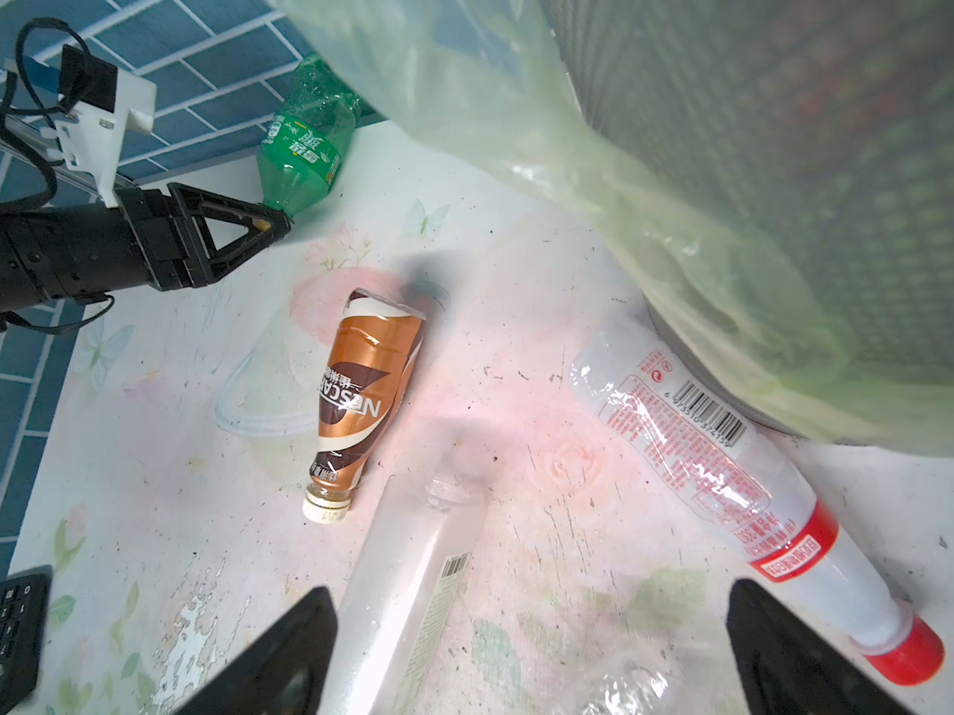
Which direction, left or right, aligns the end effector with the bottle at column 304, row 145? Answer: That's left.
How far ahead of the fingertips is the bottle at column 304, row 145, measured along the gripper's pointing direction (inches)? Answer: About 14.6 in, forward only.
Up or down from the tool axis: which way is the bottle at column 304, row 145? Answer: Shift up.
